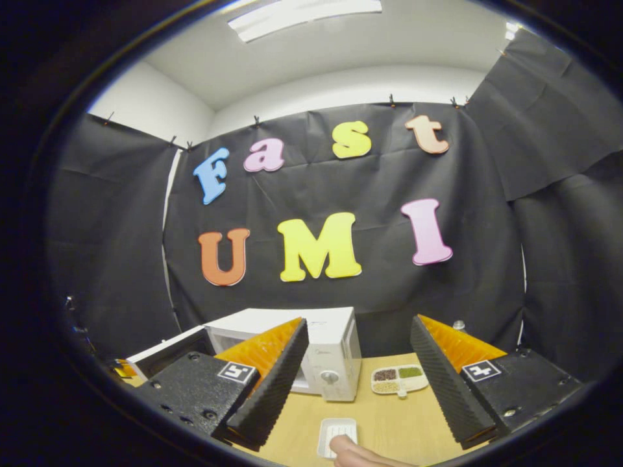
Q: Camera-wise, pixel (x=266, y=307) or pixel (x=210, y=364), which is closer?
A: pixel (x=210, y=364)
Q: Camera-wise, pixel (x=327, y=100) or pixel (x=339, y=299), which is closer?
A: pixel (x=339, y=299)
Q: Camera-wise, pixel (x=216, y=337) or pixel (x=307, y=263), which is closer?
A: pixel (x=216, y=337)
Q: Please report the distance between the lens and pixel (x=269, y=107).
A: 58.1 in
